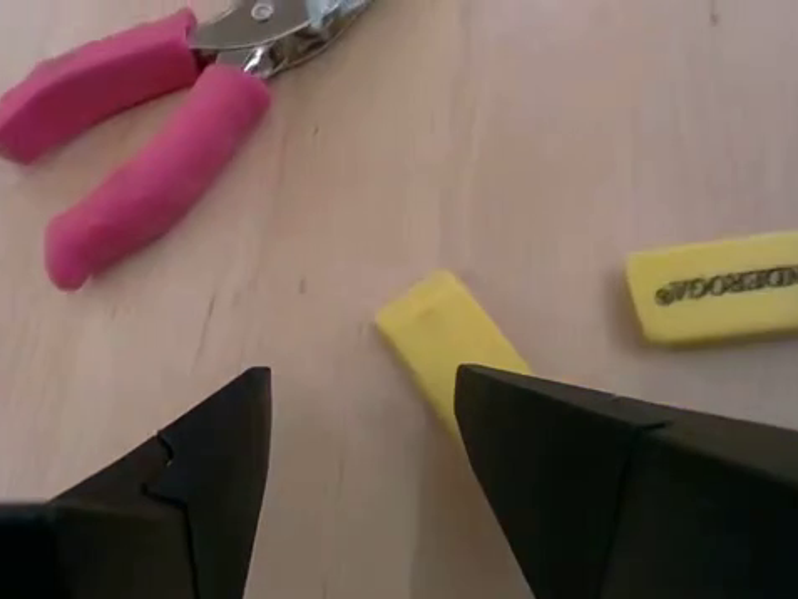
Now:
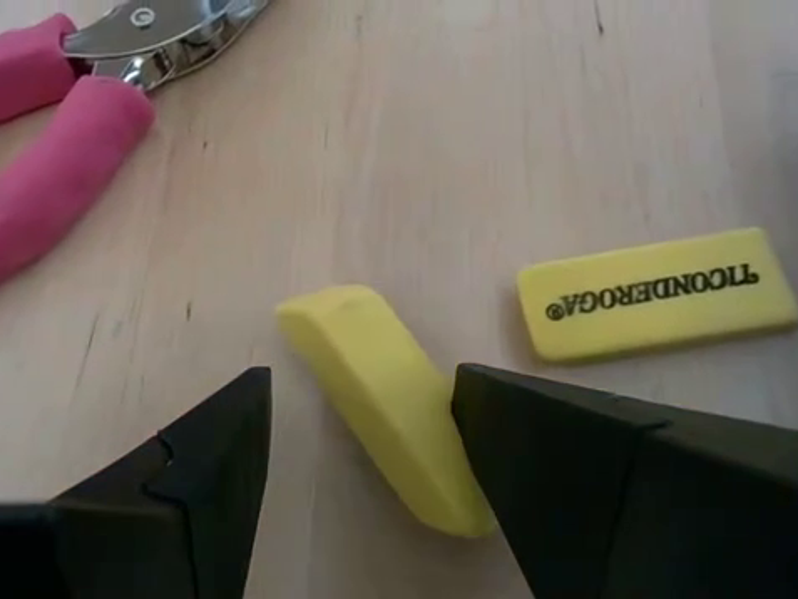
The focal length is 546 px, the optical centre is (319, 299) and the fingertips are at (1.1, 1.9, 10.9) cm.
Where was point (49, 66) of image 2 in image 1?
[175, 56]
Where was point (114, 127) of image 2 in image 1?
[234, 114]
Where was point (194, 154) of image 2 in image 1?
[305, 140]
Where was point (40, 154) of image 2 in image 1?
[168, 138]
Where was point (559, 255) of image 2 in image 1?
[668, 242]
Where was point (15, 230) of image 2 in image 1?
[145, 206]
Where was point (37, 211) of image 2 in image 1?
[164, 190]
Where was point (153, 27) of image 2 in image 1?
[270, 21]
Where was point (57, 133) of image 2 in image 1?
[185, 118]
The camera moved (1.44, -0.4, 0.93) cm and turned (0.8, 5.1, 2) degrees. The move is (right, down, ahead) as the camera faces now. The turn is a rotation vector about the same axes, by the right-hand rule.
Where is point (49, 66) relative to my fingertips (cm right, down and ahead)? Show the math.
Match in image 1: (175, 56)
Lens distortion: small
With the camera's turn undone = (175, 56) rotated by (-0.8, -5.1, -2) degrees = (114, 64)
Parallax in x = 114 - 49 = 65 px
Pixels from centre = 114 - 319 = -205 px
Depth = (focal length * move right - pixels from centre * move ahead) / parallax = (546 * 1.44 - (-205) * 0.93) / 65 = (786.24 - (-190.65)) / 65 = 976.89 / 65 = 15.0 cm
Right of the camera = (x - centre x) * depth / focal length = (49 - 319) * 15.0 / 546 = -7.4 cm
Down from the camera = (y - centre y) * depth / focal length = (66 - 299) * 15.0 / 546 = -6.4 cm
Offset = (right, down, depth) - fingertips = (-7.4, -6.4, 15.0) - (1.1, 1.9, 10.9) = (-8.5, -8.3, 4.1) cm
Between the fingers? no
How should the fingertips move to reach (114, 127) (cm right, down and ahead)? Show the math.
Match in image 1: (234, 114)
Lens distortion: small
With the camera's turn undone = (234, 114) rotated by (-0.8, -5.1, -2) degrees = (177, 123)
Parallax in x = 177 - 114 = 63 px
Pixels from centre = 177 - 319 = -142 px
Depth = (focal length * move right - pixels from centre * move ahead) / parallax = (546 * 1.44 - (-142) * 0.93) / 63 = (786.24 - (-132.06)) / 63 = 918.3 / 63 = 14.6 cm
Right of the camera = (x - centre x) * depth / focal length = (114 - 319) * 14.6 / 546 = -5.5 cm
Down from the camera = (y - centre y) * depth / focal length = (127 - 299) * 14.6 / 546 = -4.6 cm
Offset = (right, down, depth) - fingertips = (-5.5, -4.6, 14.6) - (1.1, 1.9, 10.9) = (-6.6, -6.5, 3.7) cm
Between the fingers? no
